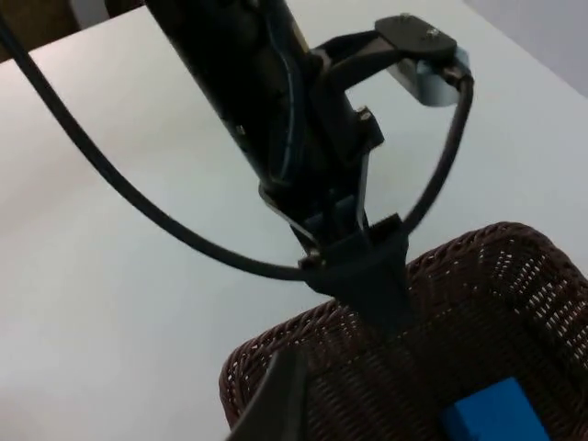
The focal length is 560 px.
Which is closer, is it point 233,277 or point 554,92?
point 233,277

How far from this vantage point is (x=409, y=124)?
2.030 ft

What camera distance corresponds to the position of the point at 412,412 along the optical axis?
450 millimetres

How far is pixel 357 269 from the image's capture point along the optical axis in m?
0.27

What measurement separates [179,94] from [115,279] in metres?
0.24

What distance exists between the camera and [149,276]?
524 millimetres

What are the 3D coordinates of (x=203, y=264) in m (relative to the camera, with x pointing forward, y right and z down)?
(0.530, -0.085, 0.026)

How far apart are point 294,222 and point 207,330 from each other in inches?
9.30

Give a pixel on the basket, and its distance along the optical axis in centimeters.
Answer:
(354, 390), 45.8 centimeters

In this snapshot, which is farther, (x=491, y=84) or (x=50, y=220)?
(x=491, y=84)

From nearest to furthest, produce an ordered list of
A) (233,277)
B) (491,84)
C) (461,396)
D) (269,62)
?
(269,62) < (461,396) < (233,277) < (491,84)

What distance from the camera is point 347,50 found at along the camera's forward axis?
0.28 meters

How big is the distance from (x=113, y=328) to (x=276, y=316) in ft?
0.47

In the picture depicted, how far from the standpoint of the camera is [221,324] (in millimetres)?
499

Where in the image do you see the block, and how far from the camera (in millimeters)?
[497,417], 393 millimeters

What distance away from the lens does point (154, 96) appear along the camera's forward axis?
64.2 centimetres

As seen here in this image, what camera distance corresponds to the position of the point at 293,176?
28.1 centimetres

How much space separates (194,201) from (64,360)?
7.49 inches

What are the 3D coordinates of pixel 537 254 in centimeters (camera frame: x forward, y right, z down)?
(46.8, 20.3, 1.5)
